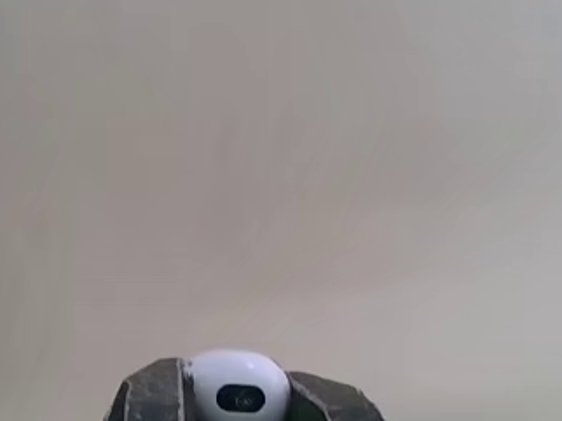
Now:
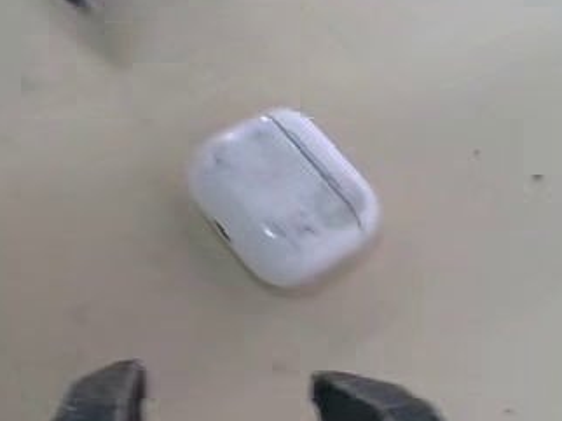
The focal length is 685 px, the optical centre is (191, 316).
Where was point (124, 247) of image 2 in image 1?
[39, 11]
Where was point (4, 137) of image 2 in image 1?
out of view
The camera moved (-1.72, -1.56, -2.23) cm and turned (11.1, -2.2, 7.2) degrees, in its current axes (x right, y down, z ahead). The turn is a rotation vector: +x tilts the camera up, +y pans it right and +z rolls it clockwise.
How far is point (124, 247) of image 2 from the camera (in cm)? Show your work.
Same point in image 1: (39, 11)
Lens distortion: small
With the camera's turn undone = (39, 11) rotated by (-11.1, 2.2, -7.2) degrees = (48, 178)
Disparity in x = 48 - 124 = -76 px
Pixels from centre = 48 - 191 = -143 px
Depth = (focal length * move right - pixels from centre * move ahead) / disparity = (685 * (-1.72) - (-143) * (-2.23)) / (-76) = (-1178.2 - 318.89) / (-76) = -1497.09 / (-76) = 19.7 cm
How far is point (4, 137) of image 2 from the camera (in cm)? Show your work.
Same point in image 1: out of view, so can't triangulate
Depth by eye ~ 20.5 cm
